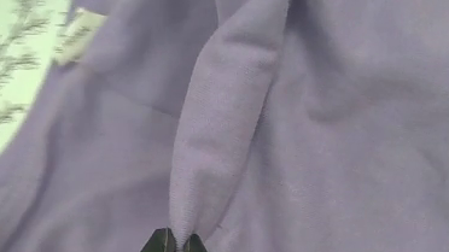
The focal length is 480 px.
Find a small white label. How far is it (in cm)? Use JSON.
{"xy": [76, 35], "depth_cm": 21.3}
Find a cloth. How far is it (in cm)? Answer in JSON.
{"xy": [324, 83], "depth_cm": 17.8}
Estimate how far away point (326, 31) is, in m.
0.167
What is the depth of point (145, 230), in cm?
19.9
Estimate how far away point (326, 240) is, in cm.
18.5
